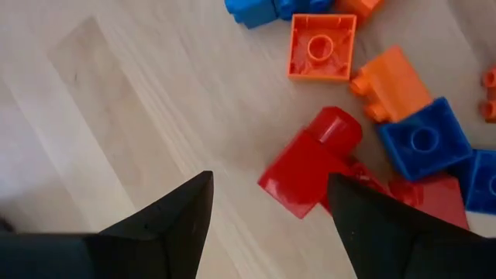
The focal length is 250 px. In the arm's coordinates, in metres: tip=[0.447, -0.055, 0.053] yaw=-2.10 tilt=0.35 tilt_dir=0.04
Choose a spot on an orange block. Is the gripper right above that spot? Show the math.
Orange block: at (322, 32)
Going straight down, the gripper lands at: (279, 173)
Error right in the image ≈ 0.023 m
Error up in the image ≈ 0.077 m
Image right, in the arm's axes = (cos(yaw), sin(yaw)) = (cos(-2.10), sin(-2.10)) = (-0.505, -0.863)
Image up, in the arm's axes = (-sin(yaw), cos(yaw)) = (0.863, -0.505)
Move = error right * image right + error up * image up = 0.023 * (-0.505, -0.863) + 0.077 * (0.863, -0.505) = (0.055, -0.059) m
Goal = tip + move = (0.447, -0.055) + (0.055, -0.059) = (0.502, -0.114) m
Length of the move = sqrt(0.055^2 + (-0.059)^2) = 0.081 m
Lined up (within 0.02 m)? 0.081 >= 0.02, so no
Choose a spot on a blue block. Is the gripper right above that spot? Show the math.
Blue block: at (426, 142)
Going straight down, the gripper lands at: (279, 173)
Error right in the image ≈ 0.075 m
Error up in the image ≈ 0.017 m
Image right, in the arm's axes = (cos(yaw), sin(yaw)) = (cos(-2.10), sin(-2.10)) = (-0.505, -0.863)
Image up, in the arm's axes = (-sin(yaw), cos(yaw)) = (0.863, -0.505)
Move = error right * image right + error up * image up = 0.075 * (-0.505, -0.863) + 0.017 * (0.863, -0.505) = (-0.023, -0.073) m
Goal = tip + move = (0.447, -0.055) + (-0.023, -0.073) = (0.424, -0.128) m
Length of the move = sqrt((-0.023)^2 + (-0.073)^2) = 0.077 m
Lined up (within 0.02 m)? 0.077 >= 0.02, so no
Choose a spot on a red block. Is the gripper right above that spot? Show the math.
Red block: at (431, 194)
Going straight down, the gripper lands at: (279, 173)
Error right in the image ≈ 0.077 m
Error up in the image ≈ -0.008 m
Image right, in the arm's axes = (cos(yaw), sin(yaw)) = (cos(-2.10), sin(-2.10)) = (-0.505, -0.863)
Image up, in the arm's axes = (-sin(yaw), cos(yaw)) = (0.863, -0.505)
Move = error right * image right + error up * image up = 0.077 * (-0.505, -0.863) + (-0.008) * (0.863, -0.505) = (-0.046, -0.062) m
Goal = tip + move = (0.447, -0.055) + (-0.046, -0.062) = (0.401, -0.117) m
Length of the move = sqrt((-0.046)^2 + (-0.062)^2) = 0.077 m
Lined up (within 0.02 m)? 0.077 >= 0.02, so no
